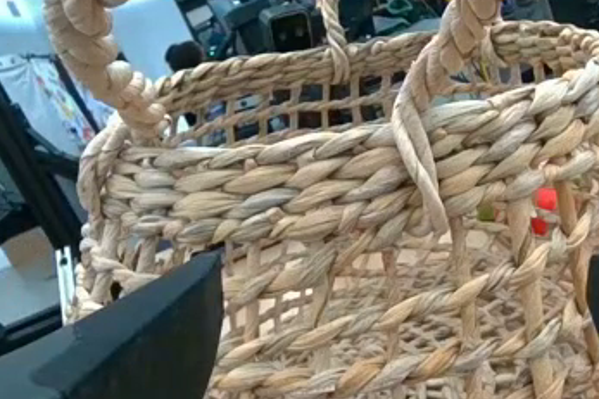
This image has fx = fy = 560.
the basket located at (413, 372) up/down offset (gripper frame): down: 4.5 centimeters
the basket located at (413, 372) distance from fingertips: 5.1 centimeters
